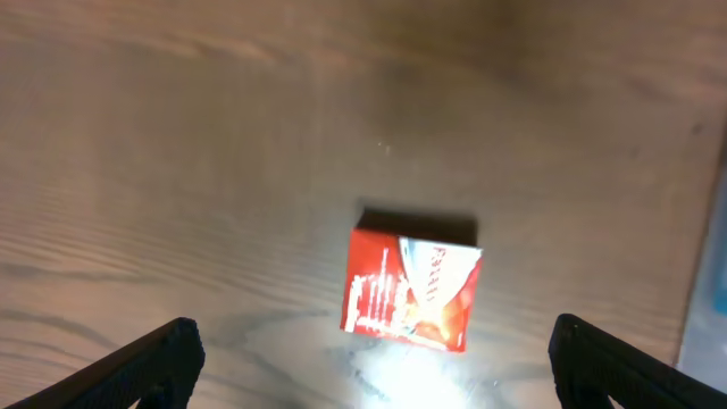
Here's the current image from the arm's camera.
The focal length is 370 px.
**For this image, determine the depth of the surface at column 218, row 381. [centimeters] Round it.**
30 centimeters

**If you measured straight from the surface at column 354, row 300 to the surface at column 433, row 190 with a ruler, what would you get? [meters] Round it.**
0.09 meters

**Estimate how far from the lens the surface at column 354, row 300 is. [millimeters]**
247 millimeters

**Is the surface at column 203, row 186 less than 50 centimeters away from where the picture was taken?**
Yes

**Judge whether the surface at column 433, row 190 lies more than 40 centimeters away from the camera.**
No

